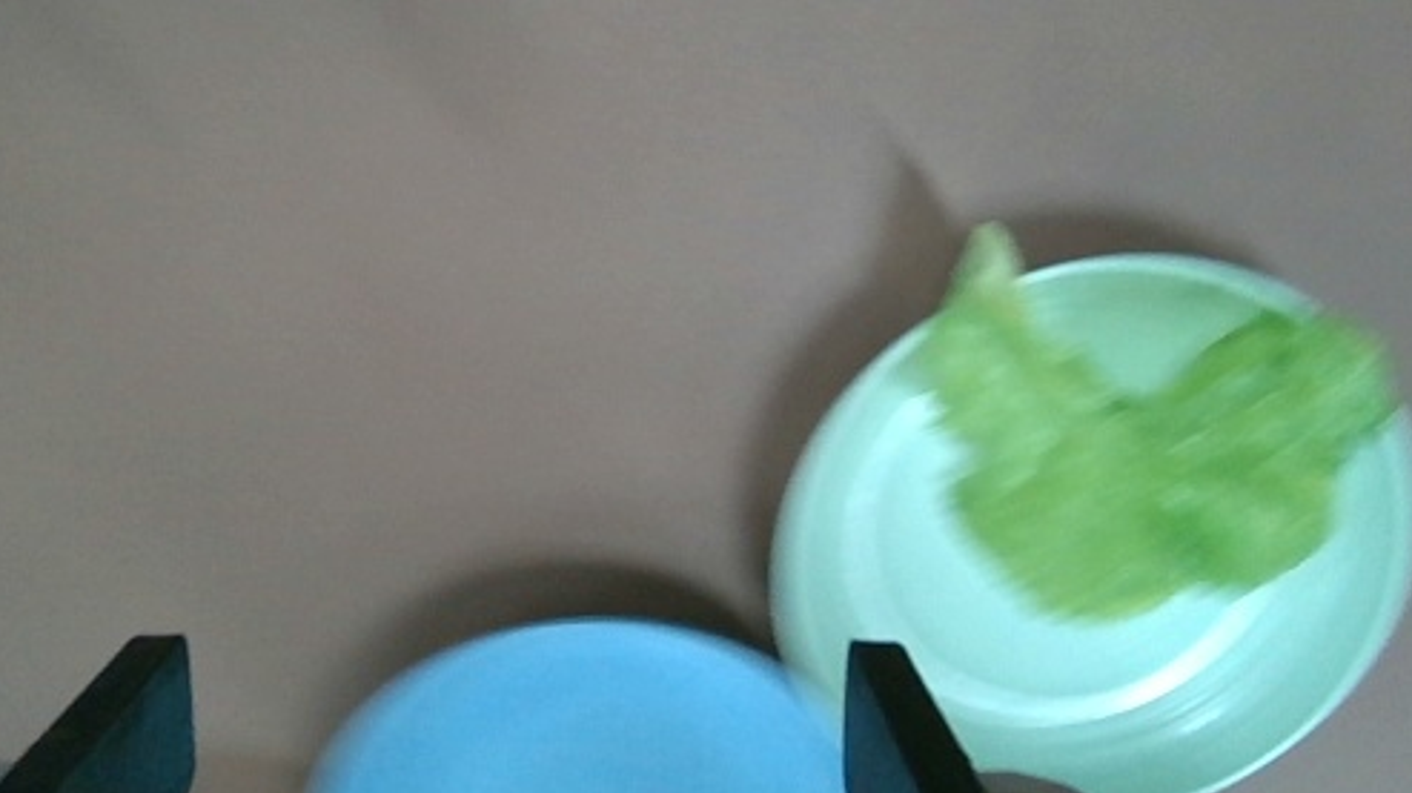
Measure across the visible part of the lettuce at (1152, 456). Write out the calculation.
Real size ≈ 13.2 cm
Opposite edges: (934, 400), (1333, 503)
Size in pixels = √((1333 - 934)² + (503 - 400)²) = 412 px
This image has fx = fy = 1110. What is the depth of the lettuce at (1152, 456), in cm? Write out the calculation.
Distance = focal length × real size / size in pixels = 1110 × 13.2 / 412 = 35.6 cm
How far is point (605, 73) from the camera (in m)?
0.338
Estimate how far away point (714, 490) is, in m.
0.372
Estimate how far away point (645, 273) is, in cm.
35.3
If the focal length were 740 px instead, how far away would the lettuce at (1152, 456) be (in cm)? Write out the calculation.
Distance = focal length × real size / size in pixels = 740 × 13.2 / 412 = 23.7 cm
